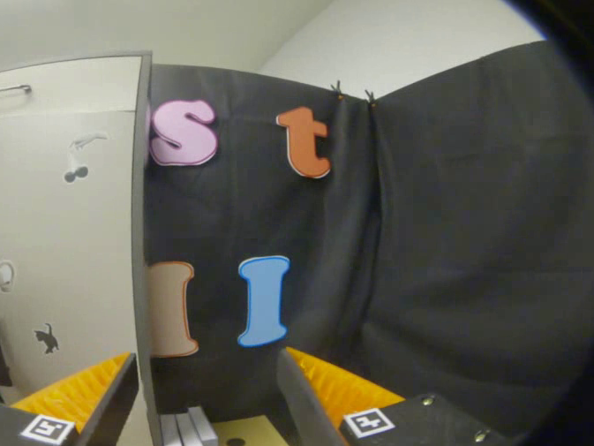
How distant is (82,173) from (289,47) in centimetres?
218.3

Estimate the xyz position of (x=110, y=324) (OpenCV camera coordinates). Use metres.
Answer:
(-0.267, 0.175, 0.329)

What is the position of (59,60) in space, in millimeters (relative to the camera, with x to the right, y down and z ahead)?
(-394, -367, 305)

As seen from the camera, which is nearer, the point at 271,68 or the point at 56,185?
the point at 56,185

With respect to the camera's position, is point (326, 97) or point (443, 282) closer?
point (443, 282)

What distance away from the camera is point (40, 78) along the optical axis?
0.288 meters

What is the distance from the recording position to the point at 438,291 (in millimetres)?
778

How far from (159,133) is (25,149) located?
1.453 feet

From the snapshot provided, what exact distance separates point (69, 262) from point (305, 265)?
696 mm

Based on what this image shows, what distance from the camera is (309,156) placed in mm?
897

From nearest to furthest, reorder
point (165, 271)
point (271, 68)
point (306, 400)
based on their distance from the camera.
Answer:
point (306, 400), point (165, 271), point (271, 68)

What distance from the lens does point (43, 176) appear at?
0.292 metres

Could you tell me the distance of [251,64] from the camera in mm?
2173

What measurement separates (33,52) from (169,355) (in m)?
2.319

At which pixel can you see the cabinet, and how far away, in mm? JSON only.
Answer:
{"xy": [51, 90], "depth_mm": 301}

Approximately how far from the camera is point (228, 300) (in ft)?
2.543

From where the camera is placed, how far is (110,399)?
0.074 metres

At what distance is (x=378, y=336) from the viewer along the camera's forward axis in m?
0.934
